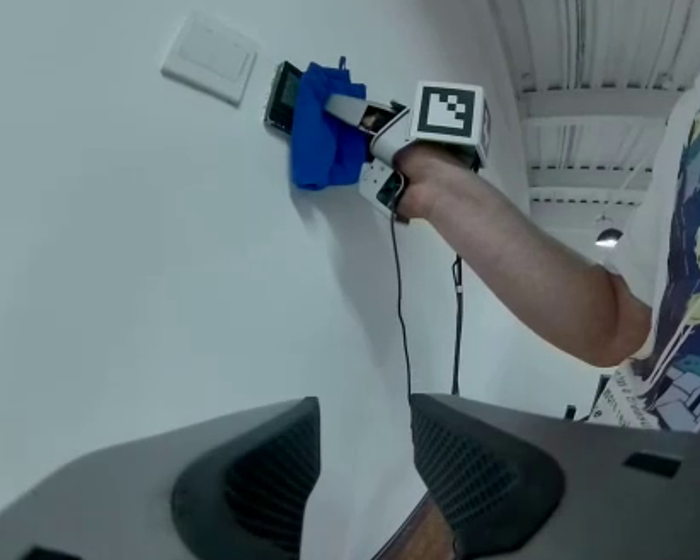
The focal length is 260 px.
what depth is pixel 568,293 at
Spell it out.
twenty-one centimetres
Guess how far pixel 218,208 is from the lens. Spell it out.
twenty-four centimetres
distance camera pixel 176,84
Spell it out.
eighteen centimetres
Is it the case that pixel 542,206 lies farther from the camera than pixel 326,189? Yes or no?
yes
